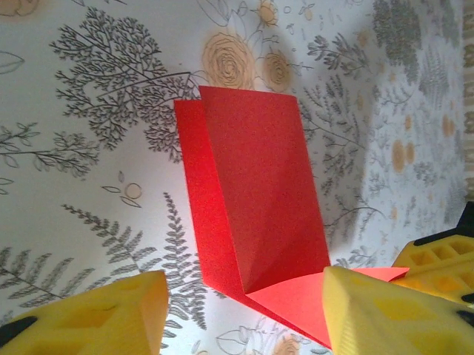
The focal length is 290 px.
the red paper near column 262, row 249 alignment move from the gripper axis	right by 0.009 meters, then down by 0.020 meters
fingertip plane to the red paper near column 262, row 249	0.041 meters
